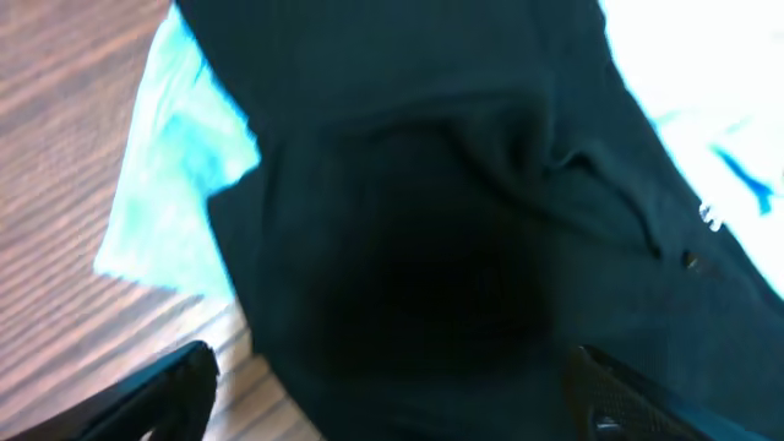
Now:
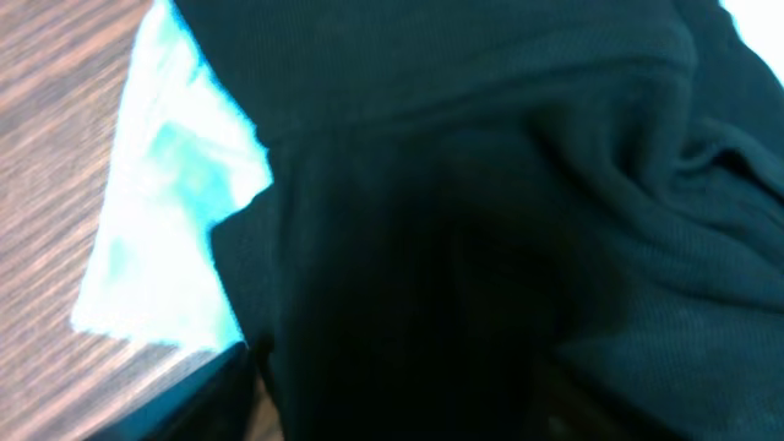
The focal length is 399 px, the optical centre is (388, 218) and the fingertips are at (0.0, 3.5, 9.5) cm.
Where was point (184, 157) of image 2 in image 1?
[188, 140]
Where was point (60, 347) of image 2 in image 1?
[81, 288]
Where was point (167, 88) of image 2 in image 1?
[175, 86]
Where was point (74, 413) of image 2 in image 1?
[89, 342]
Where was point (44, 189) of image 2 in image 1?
[69, 162]
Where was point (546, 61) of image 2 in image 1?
[455, 89]
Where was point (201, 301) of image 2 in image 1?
[197, 253]
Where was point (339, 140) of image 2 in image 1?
[312, 135]
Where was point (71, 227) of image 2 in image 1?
[91, 193]
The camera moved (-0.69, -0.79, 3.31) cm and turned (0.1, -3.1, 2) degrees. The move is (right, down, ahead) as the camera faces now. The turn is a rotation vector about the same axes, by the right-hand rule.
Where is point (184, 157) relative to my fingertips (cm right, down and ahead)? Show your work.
Same point in image 1: (188, 140)
Lens distortion: small
Corrected for the turn = (188, 140) rotated by (-0.1, 3.1, -2) degrees = (212, 149)
Parallax in x = 212 − 184 = 28 px
Pixels from centre = 212 − 388 = -176 px
Depth = (focal length × move right − pixels from centre × move ahead) ÷ parallax = (399 × (-0.69) − (-176) × 3.31) ÷ 28 = (-275.31 − (-582.56)) ÷ 28 = 307.25 ÷ 28 = 11.0 cm
Right of the camera = (x − centre x) × depth ÷ focal length = (184 − 388) × 11.0 ÷ 399 = -5.6 cm
Down from the camera = (y − centre y) × depth ÷ focal length = (157 − 218) × 11.0 ÷ 399 = -1.7 cm
From the fingertips = (right, down, depth) − fingertips = (-5.6, -1.7, 11.0) − (0.0, 3.5, 9.5) = (-5.6, -5.2, 1.5) cm
Between the fingers? no
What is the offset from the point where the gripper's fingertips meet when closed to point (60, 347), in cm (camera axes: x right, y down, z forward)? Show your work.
Same point in image 1: (81, 288)
Lens distortion: small
Corrected for the turn = (81, 288) rotated by (-0.1, 3.1, -2) degrees = (116, 296)
Parallax in x = 116 − 60 = 56 px
Pixels from centre = 116 − 388 = -272 px
Depth = (focal length × move right − pixels from centre × move ahead) ÷ parallax = (399 × (-0.69) − (-272) × 3.31) ÷ 56 = (-275.31 − (-900.32)) ÷ 56 = 625.01 ÷ 56 = 11.2 cm
Right of the camera = (x − centre x) × depth ÷ focal length = (60 − 388) × 11.2 ÷ 399 = -9.2 cm
Down from the camera = (y − centre y) × depth ÷ focal length = (347 − 218) × 11.2 ÷ 399 = 3.6 cm
From the fingertips = (right, down, depth) − fingertips = (-9.2, 3.6, 11.2) − (0.0, 3.5, 9.5) = (-9.2, 0.1, 1.7) cm
Between the fingers? no
